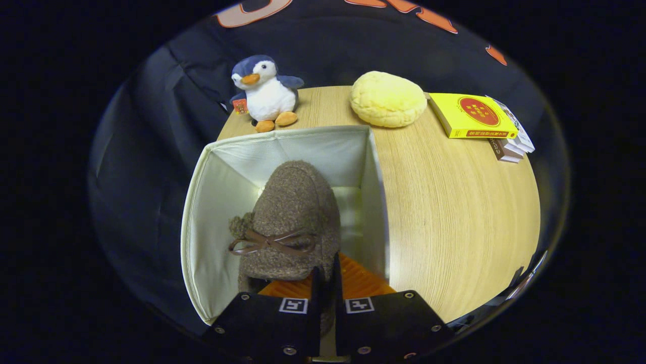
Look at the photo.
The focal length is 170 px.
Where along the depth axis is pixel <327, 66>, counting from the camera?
0.421 m.
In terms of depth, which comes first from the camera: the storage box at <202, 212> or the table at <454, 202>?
The storage box.
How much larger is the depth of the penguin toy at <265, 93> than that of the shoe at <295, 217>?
0.166 m.
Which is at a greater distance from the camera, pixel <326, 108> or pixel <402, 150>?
Pixel <326, 108>.
